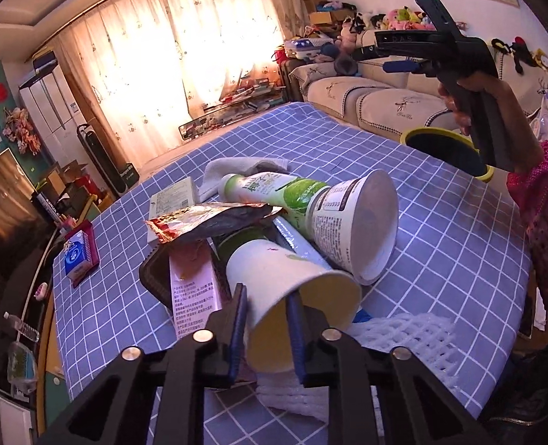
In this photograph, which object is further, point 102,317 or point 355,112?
point 355,112

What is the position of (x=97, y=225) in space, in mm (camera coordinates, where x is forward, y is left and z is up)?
(397, 376, -1)

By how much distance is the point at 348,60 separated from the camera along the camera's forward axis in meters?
1.82

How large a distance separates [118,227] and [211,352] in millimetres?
401

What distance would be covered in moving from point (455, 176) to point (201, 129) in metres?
2.51

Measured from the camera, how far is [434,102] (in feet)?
3.45

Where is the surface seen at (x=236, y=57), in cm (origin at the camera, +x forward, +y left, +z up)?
(222.2, 40.7, 194.5)

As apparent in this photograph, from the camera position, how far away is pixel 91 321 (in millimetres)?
233

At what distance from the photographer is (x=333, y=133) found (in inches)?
17.28

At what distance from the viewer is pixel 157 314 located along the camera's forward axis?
22.9 cm

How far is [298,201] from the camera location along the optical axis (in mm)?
221

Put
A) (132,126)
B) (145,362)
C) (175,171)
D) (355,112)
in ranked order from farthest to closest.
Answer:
(132,126) > (355,112) > (175,171) > (145,362)

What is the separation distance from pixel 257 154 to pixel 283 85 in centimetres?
246.2

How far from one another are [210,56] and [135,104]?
1.01m

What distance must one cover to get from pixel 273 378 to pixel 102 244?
0.39m

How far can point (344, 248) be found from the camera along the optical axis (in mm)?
175

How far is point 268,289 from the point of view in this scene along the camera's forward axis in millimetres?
105

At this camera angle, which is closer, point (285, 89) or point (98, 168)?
point (98, 168)

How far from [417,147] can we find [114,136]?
284.1 centimetres

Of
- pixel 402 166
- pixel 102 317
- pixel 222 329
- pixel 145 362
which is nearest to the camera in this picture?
pixel 145 362

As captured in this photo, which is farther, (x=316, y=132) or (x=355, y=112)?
(x=355, y=112)

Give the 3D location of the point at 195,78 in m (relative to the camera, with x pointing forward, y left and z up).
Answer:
(2.198, 0.861, 1.667)

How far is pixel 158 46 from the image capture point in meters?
1.78
